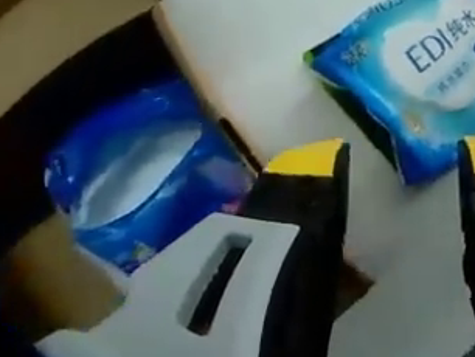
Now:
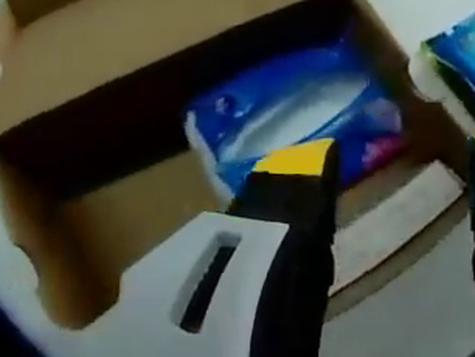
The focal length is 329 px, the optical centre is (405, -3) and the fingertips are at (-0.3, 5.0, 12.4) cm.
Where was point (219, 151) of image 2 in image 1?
[71, 216]
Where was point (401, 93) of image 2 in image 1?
[239, 146]
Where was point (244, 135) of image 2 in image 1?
[86, 200]
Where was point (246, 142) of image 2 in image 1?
[89, 207]
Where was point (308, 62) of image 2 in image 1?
[132, 110]
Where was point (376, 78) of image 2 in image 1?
[208, 126]
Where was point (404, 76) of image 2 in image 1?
[225, 129]
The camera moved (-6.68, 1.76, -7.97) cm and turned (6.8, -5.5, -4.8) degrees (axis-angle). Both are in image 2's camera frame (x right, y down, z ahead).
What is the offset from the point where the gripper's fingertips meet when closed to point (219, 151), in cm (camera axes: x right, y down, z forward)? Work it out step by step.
Same point in image 1: (71, 216)
Lens distortion: too large to triangulate
Estimated depth ≈ 15.1 cm
Right of the camera ≈ -10.7 cm
Down from the camera ≈ 8.8 cm
Offset = (right, down, depth) - fingertips = (-10.7, 8.8, 15.1) - (-0.3, 5.0, 12.4) = (-10.4, 3.8, 2.7) cm
Between the fingers? no
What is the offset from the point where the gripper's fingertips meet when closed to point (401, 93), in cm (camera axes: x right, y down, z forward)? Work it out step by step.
Same point in image 1: (239, 146)
Lens distortion: too large to triangulate
Estimated depth ≈ 20.1 cm
Right of the camera ≈ -0.3 cm
Down from the camera ≈ 6.1 cm
Offset = (right, down, depth) - fingertips = (-0.3, 6.1, 20.1) - (-0.3, 5.0, 12.4) = (0.0, 1.1, 7.7) cm
Between the fingers? no
